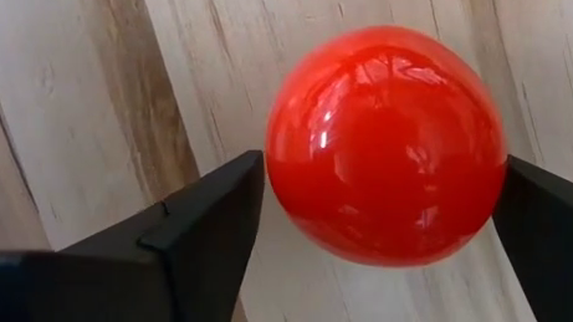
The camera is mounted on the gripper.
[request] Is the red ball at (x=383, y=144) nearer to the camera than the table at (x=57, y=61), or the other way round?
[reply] the red ball
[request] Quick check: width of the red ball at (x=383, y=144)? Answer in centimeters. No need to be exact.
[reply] 5 cm
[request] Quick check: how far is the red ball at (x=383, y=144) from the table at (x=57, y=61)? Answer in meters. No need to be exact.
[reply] 0.09 m
